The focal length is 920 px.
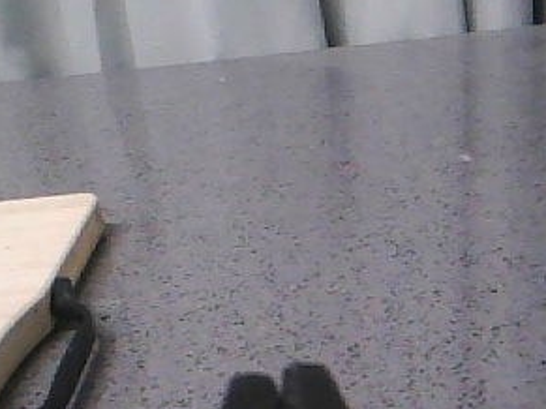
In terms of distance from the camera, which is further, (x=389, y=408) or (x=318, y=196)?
(x=318, y=196)

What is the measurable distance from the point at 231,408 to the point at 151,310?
26.1 cm

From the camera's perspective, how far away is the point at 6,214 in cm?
42.5

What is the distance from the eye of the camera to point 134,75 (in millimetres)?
719

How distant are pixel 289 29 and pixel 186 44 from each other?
8.8cm

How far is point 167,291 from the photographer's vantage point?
14.67 inches

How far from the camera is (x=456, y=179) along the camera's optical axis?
1.455 feet

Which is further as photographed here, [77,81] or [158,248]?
[77,81]

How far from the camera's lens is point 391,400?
0.284 metres

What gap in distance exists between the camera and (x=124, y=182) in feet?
1.631

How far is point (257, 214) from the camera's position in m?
0.433

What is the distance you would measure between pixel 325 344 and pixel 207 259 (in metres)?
0.091

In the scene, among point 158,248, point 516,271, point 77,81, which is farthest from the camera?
point 77,81

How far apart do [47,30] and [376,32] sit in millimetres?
269

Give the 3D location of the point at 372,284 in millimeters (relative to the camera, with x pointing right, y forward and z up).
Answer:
(39, 355, -31)

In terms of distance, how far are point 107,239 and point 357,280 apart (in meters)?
0.131

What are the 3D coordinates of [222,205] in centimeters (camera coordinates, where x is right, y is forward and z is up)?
(-2.5, 45.1, 0.0)

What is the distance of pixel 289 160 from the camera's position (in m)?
0.499

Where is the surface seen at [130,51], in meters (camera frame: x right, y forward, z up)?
(-0.120, 0.773, 0.129)

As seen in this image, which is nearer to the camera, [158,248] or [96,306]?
[96,306]

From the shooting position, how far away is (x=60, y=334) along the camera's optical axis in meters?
0.349

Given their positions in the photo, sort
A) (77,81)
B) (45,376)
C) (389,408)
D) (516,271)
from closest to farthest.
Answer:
(389,408) < (45,376) < (516,271) < (77,81)

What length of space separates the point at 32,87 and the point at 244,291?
16.63 inches
